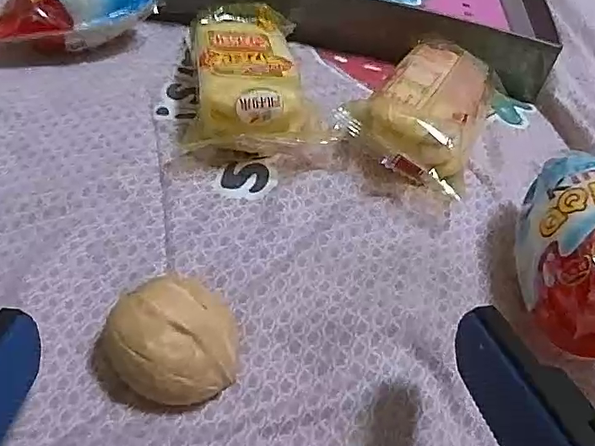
<question>To blur out the tan walnut for privacy, which half of the image should I blur, left or right? Format: JSON</question>
<answer>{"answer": "left"}</answer>
<question>Cropping away the half of the image with the tan walnut, which half would be kept, left or right? Format: JSON</question>
<answer>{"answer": "right"}</answer>
